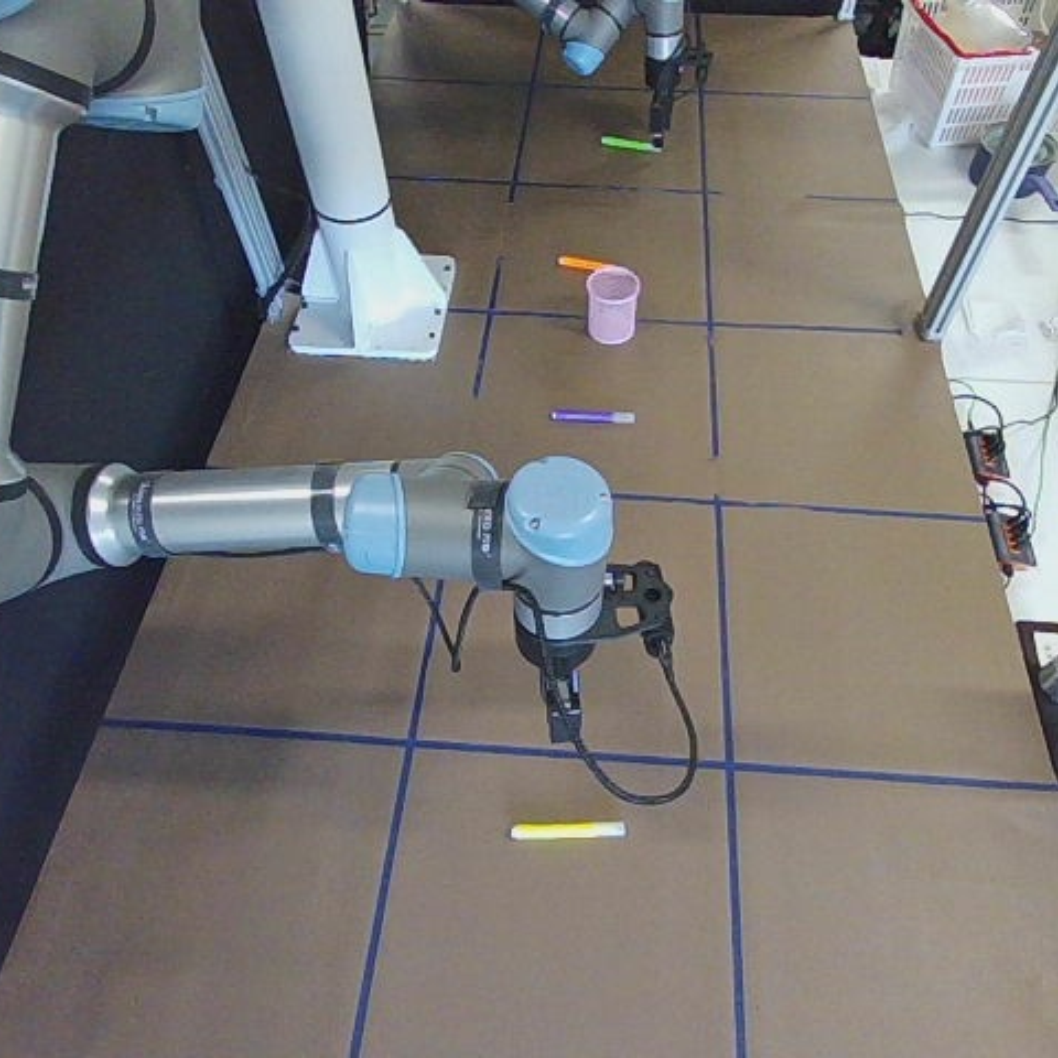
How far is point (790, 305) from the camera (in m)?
1.495
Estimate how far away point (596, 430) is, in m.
1.318
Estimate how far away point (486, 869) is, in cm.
93.7
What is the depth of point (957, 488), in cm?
125.6
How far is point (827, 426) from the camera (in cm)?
132.8
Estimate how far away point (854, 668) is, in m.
1.083
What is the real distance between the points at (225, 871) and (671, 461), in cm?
82.1
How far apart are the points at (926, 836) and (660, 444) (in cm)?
66.1
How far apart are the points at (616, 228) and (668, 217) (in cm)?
11.6
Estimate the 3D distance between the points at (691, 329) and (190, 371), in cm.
87.7
